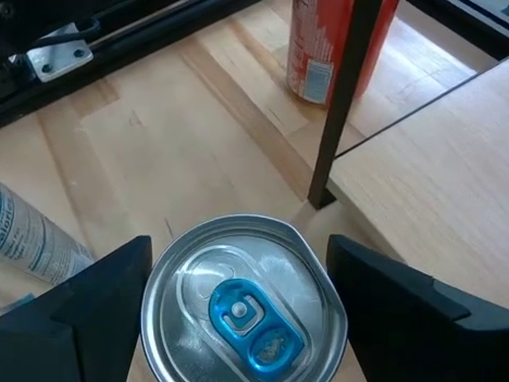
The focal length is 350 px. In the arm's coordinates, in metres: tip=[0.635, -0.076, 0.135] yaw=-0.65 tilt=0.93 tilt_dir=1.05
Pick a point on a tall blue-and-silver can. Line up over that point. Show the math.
Tall blue-and-silver can: pixel (240, 316)
Where the gripper would land: (246, 253)
Offset right in the image ≈ -0.002 m
Offset up in the image ≈ -0.019 m
Image right, in the arm's axes = (cos(yaw), sin(yaw)) = (cos(-0.65), sin(-0.65)) = (0.796, -0.605)
Image up, in the arm's axes = (-sin(yaw), cos(yaw)) = (0.605, 0.796)
Move = offset right · image right + offset up · image up = -0.002 · (0.796, -0.605) + (-0.019) · (0.605, 0.796) = (-0.013, -0.014) m
Goal = tip + move = (0.635, -0.076) + (-0.013, -0.014) = (0.622, -0.090) m
Distance to move = √((-0.013)² + (-0.014)²) = 0.019 m
Lined up before the move (within 0.02 m)? 0.019 < 0.02, so yes
